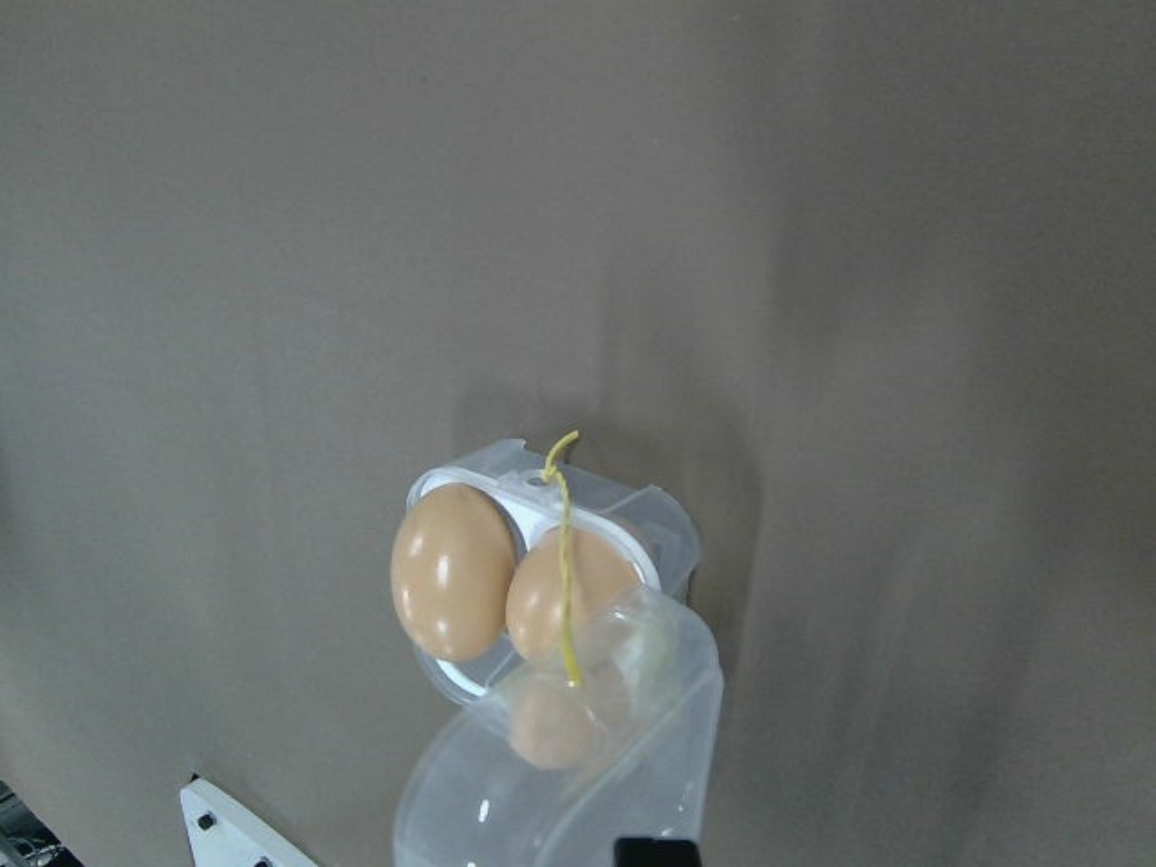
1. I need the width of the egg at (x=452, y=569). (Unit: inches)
Looks like 1.6 in.
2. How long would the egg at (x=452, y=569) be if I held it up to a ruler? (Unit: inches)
Around 2.3 in long.
